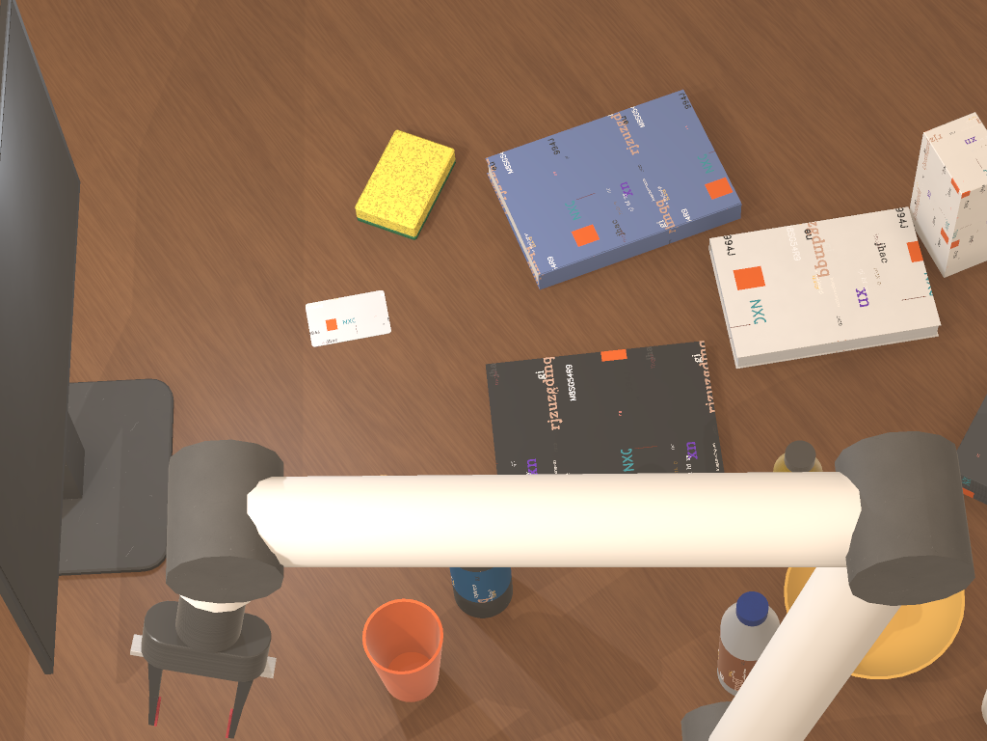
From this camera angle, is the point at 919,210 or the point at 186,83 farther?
the point at 186,83

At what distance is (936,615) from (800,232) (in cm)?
45.4

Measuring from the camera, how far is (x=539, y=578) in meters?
2.557

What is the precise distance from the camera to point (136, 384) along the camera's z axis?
267.4 cm

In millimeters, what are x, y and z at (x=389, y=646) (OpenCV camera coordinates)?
(-102, 273, 2497)

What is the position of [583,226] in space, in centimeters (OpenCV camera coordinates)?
(9.7, -15.5, 271.5)

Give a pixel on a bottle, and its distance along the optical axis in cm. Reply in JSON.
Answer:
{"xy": [744, 638], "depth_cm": 237.5}

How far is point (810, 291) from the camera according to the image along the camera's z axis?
2.671m

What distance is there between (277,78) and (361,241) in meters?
0.241

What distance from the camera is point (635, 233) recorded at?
8.883 feet

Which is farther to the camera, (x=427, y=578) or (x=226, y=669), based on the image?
(x=427, y=578)

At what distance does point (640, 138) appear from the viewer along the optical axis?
276.5cm

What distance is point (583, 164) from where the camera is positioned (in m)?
2.752

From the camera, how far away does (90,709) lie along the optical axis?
251.4 centimetres

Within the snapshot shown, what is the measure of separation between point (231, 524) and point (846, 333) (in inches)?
36.46

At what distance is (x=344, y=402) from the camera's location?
2663mm

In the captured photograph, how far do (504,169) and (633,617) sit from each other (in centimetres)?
53.1

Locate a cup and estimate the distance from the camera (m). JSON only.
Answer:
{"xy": [405, 647], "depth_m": 2.514}

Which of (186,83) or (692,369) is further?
(186,83)
